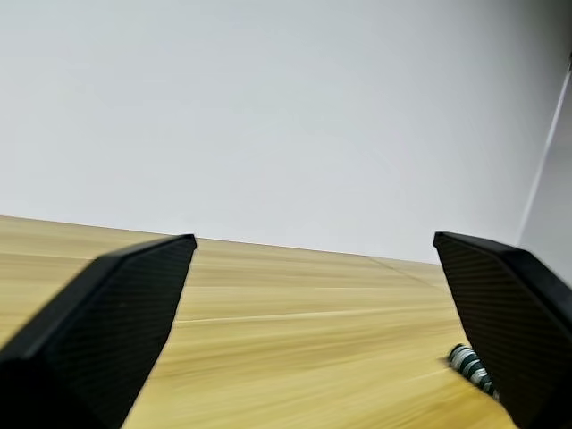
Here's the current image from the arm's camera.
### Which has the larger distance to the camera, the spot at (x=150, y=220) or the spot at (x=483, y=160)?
the spot at (x=483, y=160)

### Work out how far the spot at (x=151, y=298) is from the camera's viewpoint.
7.2 cm

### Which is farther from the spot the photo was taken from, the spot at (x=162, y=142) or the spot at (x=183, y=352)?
the spot at (x=162, y=142)

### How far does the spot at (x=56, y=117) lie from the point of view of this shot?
48.7 cm

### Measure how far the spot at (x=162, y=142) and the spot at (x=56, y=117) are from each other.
17.6 cm

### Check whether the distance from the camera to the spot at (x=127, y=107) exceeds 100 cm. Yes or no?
no

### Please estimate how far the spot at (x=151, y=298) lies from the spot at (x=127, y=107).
60.6 cm

